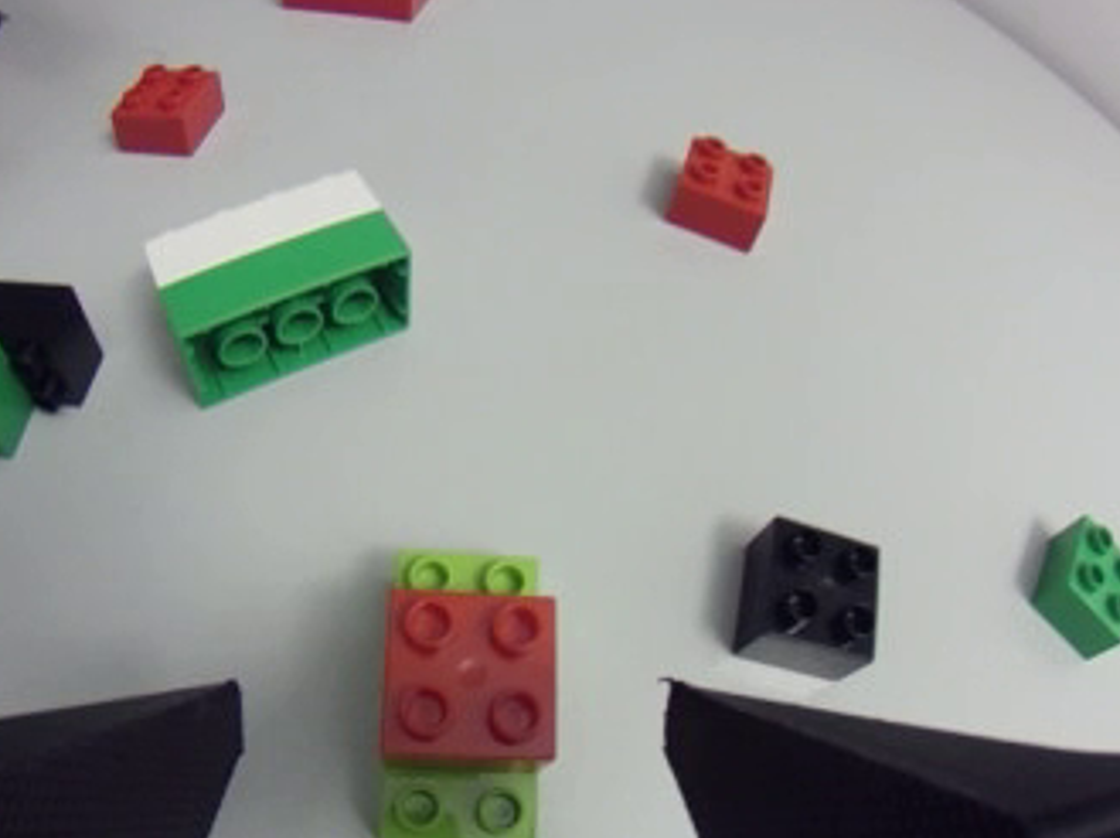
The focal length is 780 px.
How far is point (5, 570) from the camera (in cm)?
17.7
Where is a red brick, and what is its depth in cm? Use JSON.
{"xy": [723, 185], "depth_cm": 23.3}
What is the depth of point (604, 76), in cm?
28.9
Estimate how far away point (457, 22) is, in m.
0.30
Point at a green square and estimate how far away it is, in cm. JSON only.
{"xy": [451, 809], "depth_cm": 14.3}
